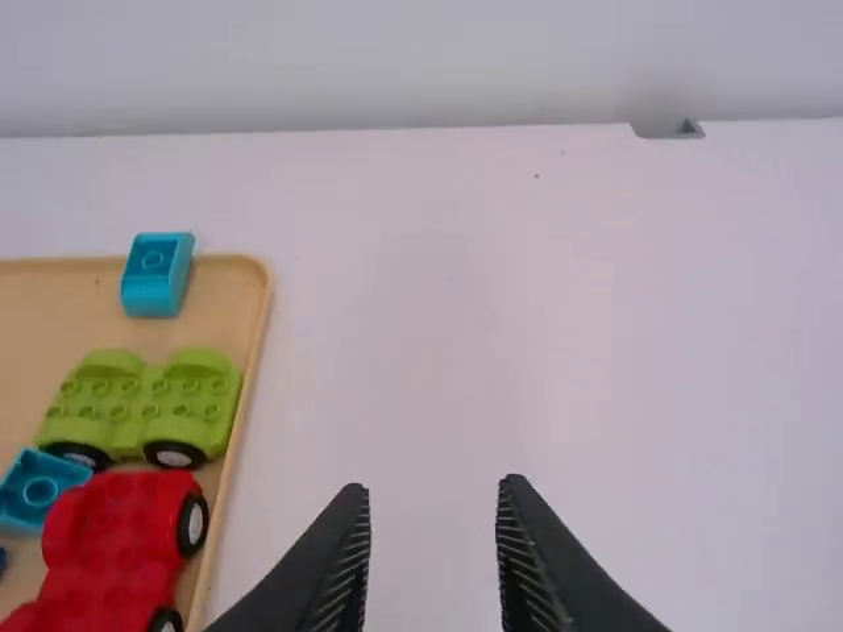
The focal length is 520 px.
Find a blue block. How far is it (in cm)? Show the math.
Position in the image: (157, 273)
Edges: (158, 233), (158, 316)
Size in pixels = 316 - 233 = 83 px
Physical size ~ 5.7 cm
Distance from the camera = focal length * physical size / size in pixels = 520 * 5.7 / 83 = 35.7 cm
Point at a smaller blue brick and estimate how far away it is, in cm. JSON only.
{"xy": [40, 487], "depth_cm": 23.6}
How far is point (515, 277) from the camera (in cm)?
36.2
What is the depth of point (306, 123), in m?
0.513
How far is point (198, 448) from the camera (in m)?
0.252
